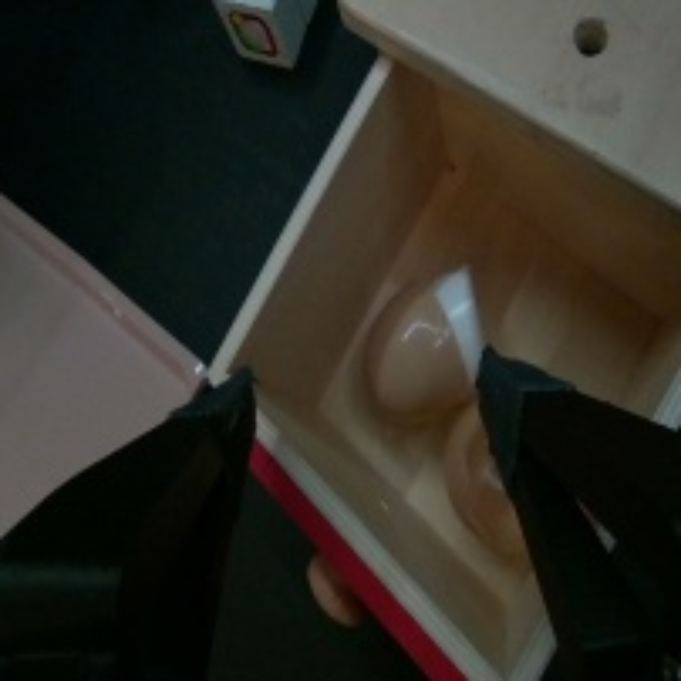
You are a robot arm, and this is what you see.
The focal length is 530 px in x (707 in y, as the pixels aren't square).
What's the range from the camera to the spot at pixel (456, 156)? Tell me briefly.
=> 23.1 centimeters.
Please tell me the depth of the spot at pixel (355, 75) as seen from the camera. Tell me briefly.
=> Maybe 27.1 centimeters.
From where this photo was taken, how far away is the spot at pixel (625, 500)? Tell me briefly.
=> 8.3 centimeters, roughly.
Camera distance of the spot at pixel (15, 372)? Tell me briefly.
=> The camera is 28.7 centimeters from the spot at pixel (15, 372).
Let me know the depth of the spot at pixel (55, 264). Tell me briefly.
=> Depth: 29.4 centimeters.
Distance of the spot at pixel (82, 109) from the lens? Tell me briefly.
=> I'd say 31.8 centimeters.
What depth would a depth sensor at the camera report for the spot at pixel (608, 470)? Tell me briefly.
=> I'd estimate 8.7 centimeters.
